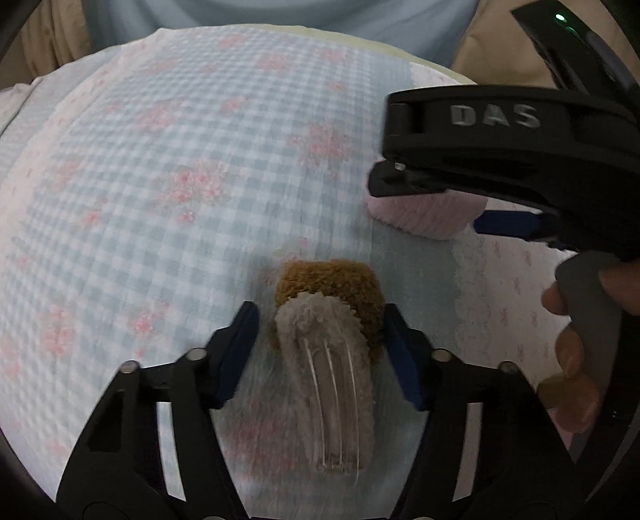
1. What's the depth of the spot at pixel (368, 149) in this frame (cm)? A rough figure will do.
around 20 centimeters
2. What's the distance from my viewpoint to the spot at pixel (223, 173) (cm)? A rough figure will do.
around 16 centimeters
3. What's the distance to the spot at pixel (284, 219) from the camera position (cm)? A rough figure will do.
around 16 centimeters
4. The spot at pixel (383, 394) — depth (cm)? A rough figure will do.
around 12 centimeters
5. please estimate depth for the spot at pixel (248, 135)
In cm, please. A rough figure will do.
around 19 centimeters
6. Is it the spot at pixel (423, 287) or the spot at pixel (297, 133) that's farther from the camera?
the spot at pixel (297, 133)
